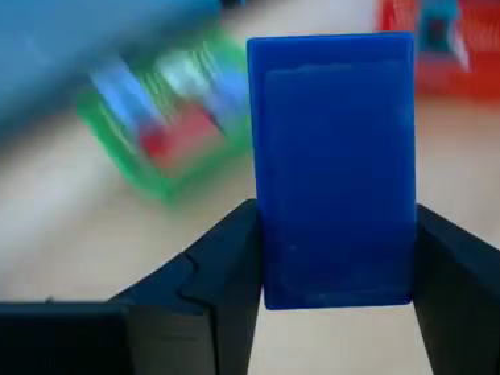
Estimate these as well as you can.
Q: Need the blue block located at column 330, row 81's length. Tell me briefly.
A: 2.4 in, roughly.
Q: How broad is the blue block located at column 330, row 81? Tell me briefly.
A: roughly 1.3 in
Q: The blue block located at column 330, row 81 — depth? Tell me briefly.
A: Depth: 3.5 in.
